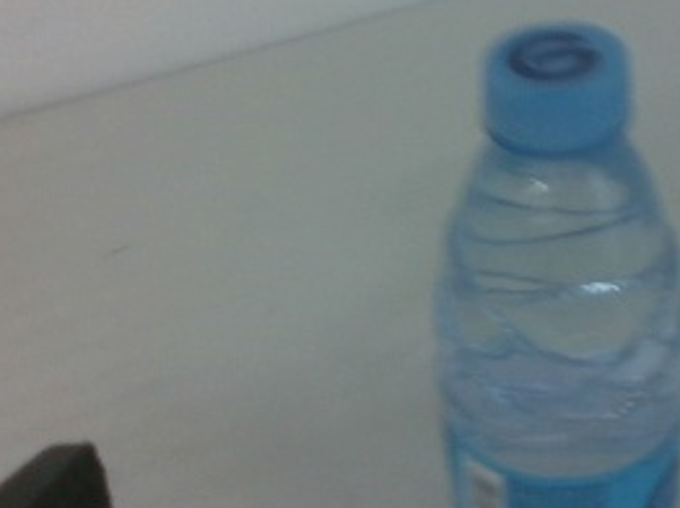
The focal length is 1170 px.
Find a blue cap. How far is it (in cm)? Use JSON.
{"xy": [556, 68], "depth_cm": 25.4}
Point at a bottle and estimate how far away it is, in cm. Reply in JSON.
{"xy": [561, 294], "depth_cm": 25.9}
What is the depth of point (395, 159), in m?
0.54
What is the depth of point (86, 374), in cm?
44.5
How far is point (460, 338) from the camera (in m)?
0.28
